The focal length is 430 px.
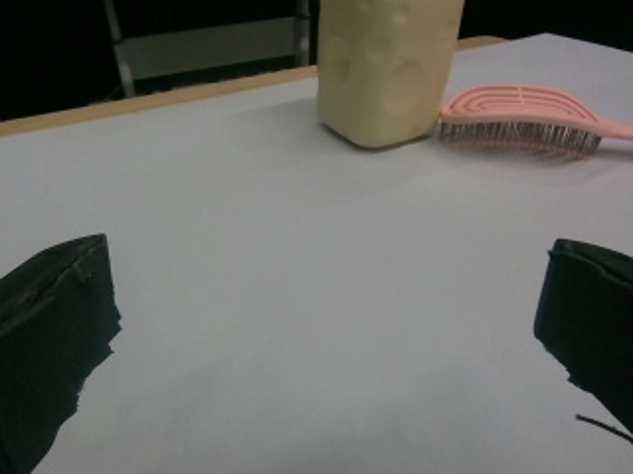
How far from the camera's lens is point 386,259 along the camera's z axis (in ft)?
0.795

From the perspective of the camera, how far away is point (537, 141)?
1.139 feet

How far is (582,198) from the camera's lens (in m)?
0.299

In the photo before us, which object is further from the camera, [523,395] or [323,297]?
[323,297]

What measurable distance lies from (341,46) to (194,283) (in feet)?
0.665

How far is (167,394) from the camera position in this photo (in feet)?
0.561

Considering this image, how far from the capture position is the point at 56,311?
68mm

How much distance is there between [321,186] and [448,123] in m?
0.123

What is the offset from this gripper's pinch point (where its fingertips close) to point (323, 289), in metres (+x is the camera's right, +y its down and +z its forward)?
(0.002, 0.019, 0.108)

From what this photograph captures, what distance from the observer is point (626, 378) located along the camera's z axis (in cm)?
7.4

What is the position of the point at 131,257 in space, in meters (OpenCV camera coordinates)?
(-0.105, 0.012, 0.235)

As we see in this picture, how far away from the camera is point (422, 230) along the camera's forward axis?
0.264 metres

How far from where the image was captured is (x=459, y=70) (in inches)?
20.04

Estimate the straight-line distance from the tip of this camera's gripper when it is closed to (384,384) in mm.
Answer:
89

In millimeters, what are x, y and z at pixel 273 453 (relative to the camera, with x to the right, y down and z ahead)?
(-16, 79, 155)

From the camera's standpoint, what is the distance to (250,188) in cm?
29.6

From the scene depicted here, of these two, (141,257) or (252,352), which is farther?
(141,257)

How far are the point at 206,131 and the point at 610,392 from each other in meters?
0.346

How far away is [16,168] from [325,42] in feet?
0.837

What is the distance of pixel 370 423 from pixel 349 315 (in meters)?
0.055

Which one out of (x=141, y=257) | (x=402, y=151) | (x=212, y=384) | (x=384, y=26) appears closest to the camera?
(x=212, y=384)

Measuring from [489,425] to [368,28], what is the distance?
24.3cm

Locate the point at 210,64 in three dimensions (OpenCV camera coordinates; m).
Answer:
(-0.434, -0.706, 1.721)

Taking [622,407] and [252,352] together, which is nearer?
[622,407]

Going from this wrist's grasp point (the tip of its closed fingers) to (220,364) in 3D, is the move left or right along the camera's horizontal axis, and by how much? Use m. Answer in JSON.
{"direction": "left", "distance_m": 0.043}

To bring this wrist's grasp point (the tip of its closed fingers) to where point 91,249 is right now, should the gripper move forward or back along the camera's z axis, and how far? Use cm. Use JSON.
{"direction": "back", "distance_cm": 3.6}

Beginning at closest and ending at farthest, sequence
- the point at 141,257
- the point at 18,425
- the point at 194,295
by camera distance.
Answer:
the point at 18,425
the point at 194,295
the point at 141,257
